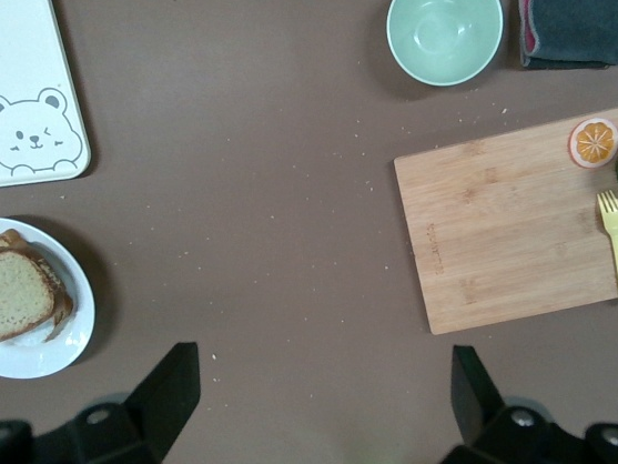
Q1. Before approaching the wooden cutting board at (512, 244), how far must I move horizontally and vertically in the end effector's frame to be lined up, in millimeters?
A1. 205 millimeters to the right, 39 millimeters down

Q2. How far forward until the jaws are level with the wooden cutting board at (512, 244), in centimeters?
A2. Around 36.4 centimeters

